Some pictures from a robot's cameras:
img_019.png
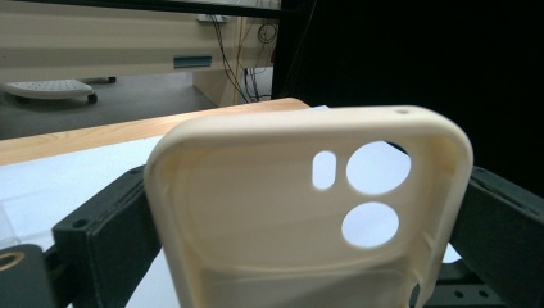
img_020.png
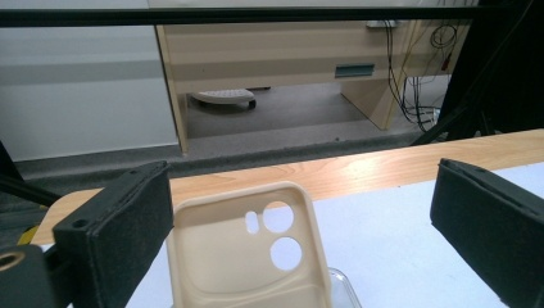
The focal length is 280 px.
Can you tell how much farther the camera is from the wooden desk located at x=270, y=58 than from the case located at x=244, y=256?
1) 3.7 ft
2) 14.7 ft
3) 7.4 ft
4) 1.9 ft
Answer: 1)
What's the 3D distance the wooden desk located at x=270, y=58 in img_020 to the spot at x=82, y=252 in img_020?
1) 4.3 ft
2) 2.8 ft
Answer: 1)
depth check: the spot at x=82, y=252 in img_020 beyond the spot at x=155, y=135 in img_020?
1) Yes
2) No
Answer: 2)
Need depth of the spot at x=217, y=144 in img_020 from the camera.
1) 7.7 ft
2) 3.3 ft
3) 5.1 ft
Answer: 3)
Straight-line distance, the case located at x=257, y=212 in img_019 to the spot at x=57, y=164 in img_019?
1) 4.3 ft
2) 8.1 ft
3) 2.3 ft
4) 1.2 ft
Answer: 4)
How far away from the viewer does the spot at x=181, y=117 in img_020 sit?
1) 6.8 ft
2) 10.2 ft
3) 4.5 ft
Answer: 3)
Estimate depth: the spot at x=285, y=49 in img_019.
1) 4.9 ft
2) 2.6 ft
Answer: 1)
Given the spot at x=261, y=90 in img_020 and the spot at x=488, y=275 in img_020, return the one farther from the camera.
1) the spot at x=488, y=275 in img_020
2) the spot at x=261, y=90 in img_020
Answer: 2)
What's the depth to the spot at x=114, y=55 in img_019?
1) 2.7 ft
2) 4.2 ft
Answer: 2)
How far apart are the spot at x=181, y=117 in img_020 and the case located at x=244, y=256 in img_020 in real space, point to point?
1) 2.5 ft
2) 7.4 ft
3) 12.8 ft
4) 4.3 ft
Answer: 4)
